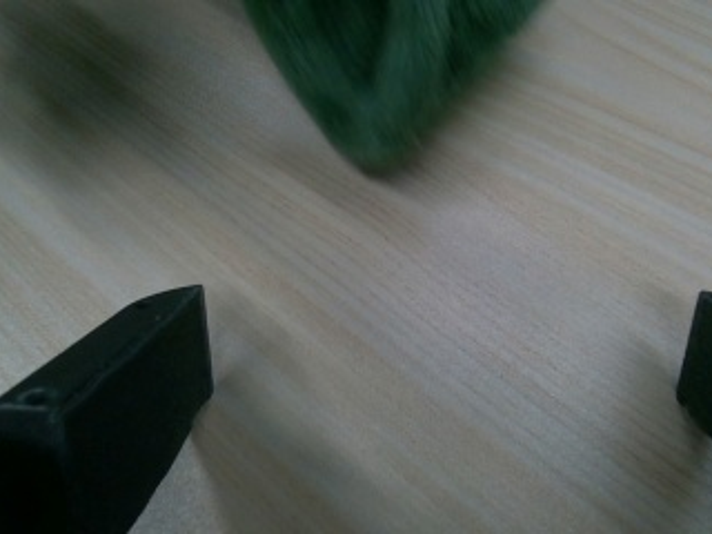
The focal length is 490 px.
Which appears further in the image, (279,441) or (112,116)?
(112,116)

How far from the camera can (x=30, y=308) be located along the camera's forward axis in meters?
0.111

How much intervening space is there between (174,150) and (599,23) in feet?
0.427

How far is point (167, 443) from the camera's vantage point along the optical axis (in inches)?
2.85

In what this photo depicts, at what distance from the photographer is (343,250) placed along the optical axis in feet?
0.367

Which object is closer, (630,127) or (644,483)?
(644,483)

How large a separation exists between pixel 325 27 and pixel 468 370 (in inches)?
3.24

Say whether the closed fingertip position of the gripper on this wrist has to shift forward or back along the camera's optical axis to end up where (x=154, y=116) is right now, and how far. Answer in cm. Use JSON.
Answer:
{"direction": "forward", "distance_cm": 2.4}

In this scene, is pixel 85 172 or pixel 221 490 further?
pixel 85 172

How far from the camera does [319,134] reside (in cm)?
12.9

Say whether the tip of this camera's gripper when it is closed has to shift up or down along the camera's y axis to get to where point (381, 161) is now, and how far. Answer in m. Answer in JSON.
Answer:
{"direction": "up", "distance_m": 0.033}

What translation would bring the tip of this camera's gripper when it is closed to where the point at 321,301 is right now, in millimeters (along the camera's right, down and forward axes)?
(-25, 1, -5)

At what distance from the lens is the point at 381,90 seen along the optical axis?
110 mm

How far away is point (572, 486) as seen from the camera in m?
0.085

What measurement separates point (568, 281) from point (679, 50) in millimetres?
89

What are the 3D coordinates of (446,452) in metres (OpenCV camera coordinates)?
(0.017, 0.035, 0.090)

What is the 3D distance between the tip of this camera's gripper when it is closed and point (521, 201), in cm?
3.2

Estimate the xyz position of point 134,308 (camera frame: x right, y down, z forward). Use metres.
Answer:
(-0.033, 0.006, 0.074)

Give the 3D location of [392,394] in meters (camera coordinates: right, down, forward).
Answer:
(0.007, 0.025, 0.096)

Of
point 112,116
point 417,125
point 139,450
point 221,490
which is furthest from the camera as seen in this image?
point 112,116

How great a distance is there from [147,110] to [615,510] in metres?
0.145

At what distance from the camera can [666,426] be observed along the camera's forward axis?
0.089 m

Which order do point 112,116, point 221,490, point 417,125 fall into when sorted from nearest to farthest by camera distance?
1. point 221,490
2. point 417,125
3. point 112,116

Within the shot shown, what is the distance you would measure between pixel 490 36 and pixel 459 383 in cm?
7.9

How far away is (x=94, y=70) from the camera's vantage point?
14.5cm

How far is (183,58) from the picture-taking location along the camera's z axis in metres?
0.145

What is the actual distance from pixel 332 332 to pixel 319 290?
0.010m
